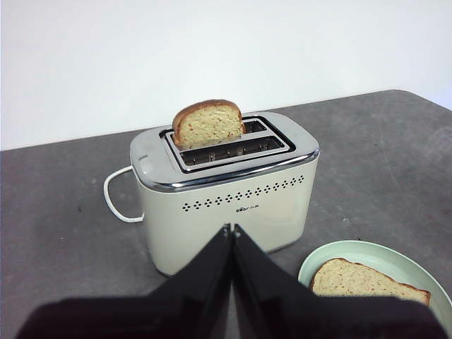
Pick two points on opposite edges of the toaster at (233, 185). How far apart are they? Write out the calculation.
True size ≈ 23.3 cm
Edge pixels: (141, 205), (315, 169)
Apparent size = √((315 − 141)² + (205 − 169)²) = 178 px
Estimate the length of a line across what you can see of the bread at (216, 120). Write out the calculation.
True size ≈ 9.8 cm
Edge pixels: (174, 130), (240, 115)
Apparent size = √((240 − 174)² + (130 − 115)²) = 68 px
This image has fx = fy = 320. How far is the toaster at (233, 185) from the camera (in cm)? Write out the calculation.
Distance = focal length × true size ÷ apparent size = 320 × 23.3 ÷ 178 = 41.9 cm
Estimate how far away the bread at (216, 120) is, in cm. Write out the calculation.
Distance = focal length × true size ÷ apparent size = 320 × 9.8 ÷ 68 = 46.1 cm
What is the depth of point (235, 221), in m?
0.425
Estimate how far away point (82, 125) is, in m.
0.803
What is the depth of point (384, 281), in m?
0.454
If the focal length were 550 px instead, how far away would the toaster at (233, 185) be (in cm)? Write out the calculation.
Distance = focal length × true size ÷ apparent size = 550 × 23.3 ÷ 178 = 72.0 cm
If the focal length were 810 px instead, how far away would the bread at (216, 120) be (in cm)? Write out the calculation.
Distance = focal length × true size ÷ apparent size = 810 × 9.8 ÷ 68 = 116.7 cm
